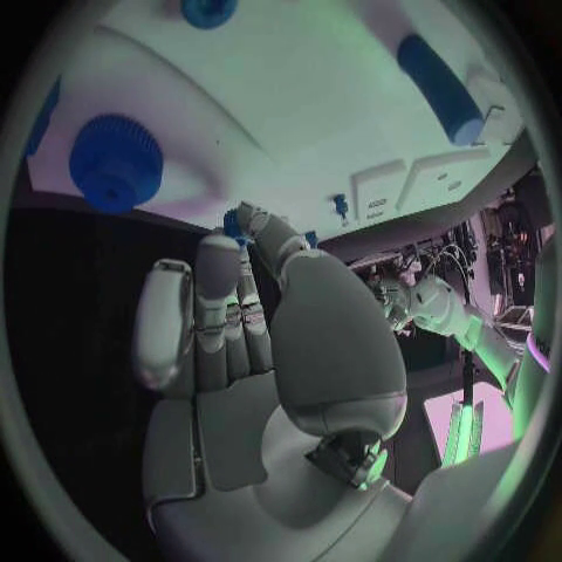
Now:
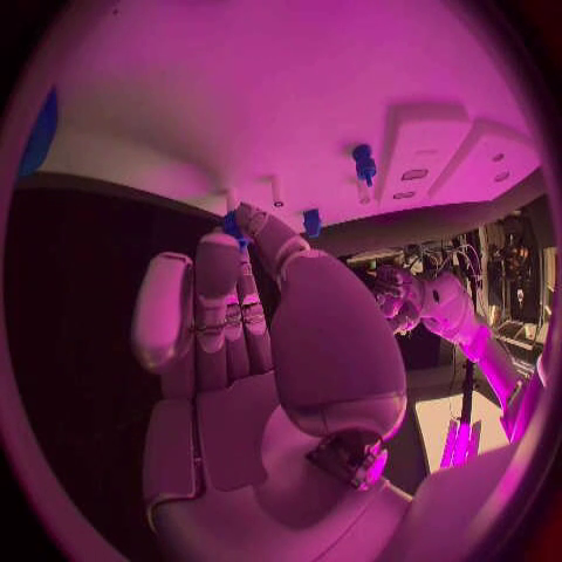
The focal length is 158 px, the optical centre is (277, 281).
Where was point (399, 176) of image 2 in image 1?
[366, 206]
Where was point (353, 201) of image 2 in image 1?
[337, 226]
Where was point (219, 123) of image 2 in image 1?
[258, 196]
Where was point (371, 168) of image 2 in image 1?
[344, 208]
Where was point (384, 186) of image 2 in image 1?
[357, 214]
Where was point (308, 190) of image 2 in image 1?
[307, 221]
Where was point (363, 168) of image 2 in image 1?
[339, 209]
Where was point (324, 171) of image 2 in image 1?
[316, 211]
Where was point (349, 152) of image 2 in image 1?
[330, 199]
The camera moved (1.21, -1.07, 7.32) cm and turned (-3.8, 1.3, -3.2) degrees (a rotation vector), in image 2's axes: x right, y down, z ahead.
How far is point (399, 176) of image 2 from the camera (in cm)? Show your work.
In image 1: (366, 206)
Lens distortion: too large to triangulate
Depth ≈ 9.5 cm
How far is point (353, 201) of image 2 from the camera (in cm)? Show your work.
In image 1: (337, 226)
Lens distortion: too large to triangulate
Depth ≈ 15.9 cm
